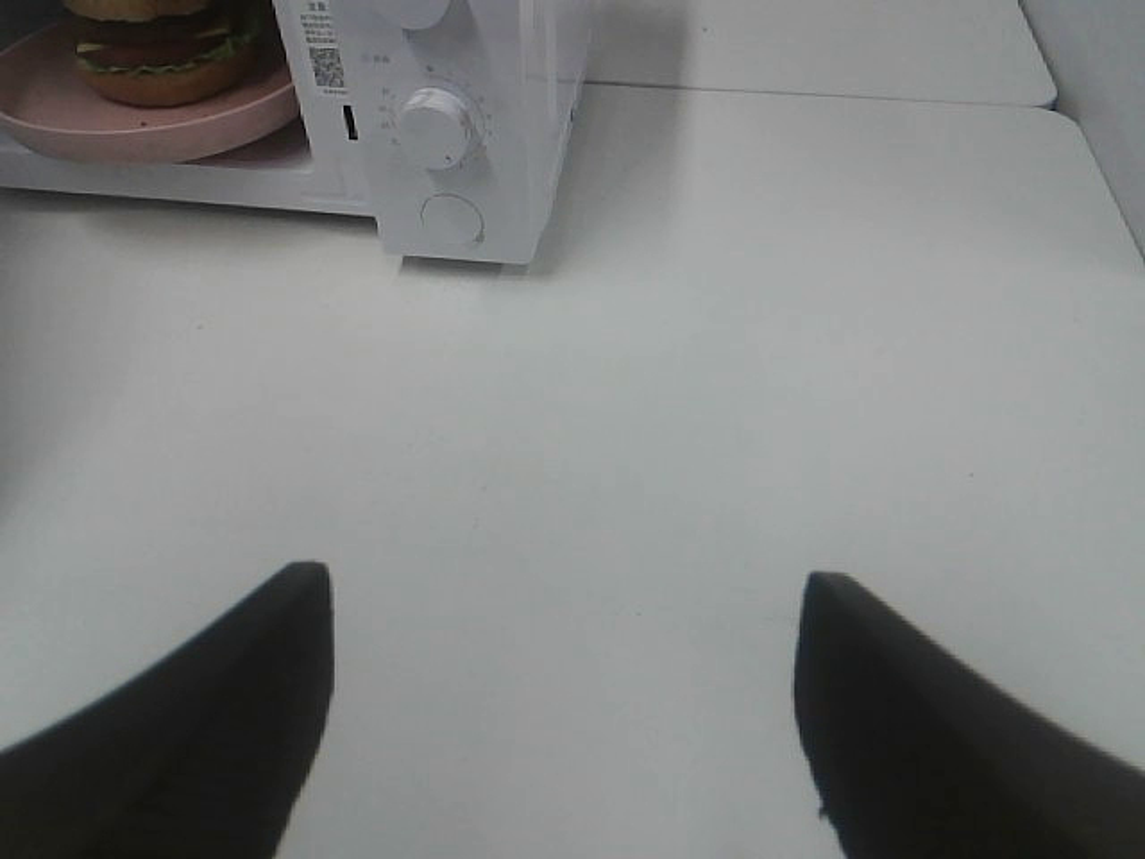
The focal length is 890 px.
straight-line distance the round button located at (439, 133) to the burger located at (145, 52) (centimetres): 16.9
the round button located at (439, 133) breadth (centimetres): 4.0
